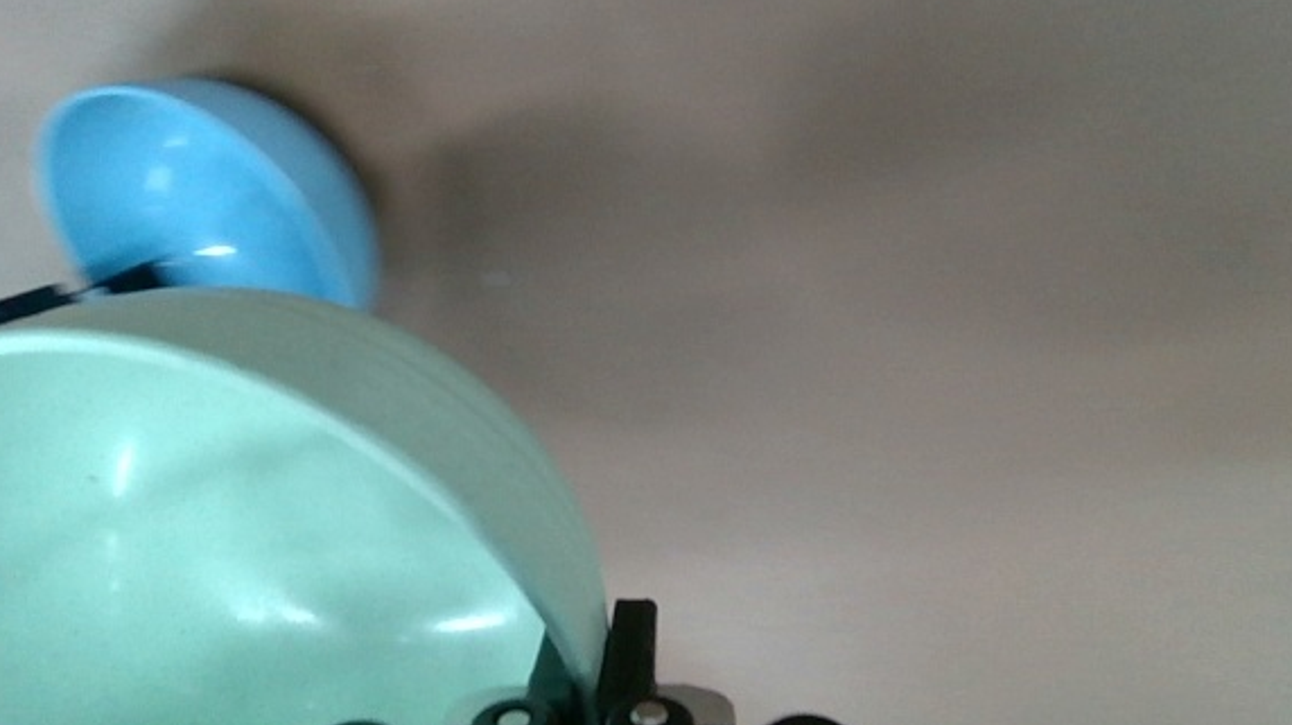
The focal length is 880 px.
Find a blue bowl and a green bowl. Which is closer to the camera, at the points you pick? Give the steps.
Blue bowl: pixel (190, 177), depth ≈ 35.3 cm
Green bowl: pixel (240, 522), depth ≈ 20.0 cm
Comparison: 20.0 < 35.3
Closer: green bowl
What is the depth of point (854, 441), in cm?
35.8
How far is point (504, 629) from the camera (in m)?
0.193
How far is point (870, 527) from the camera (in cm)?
38.2
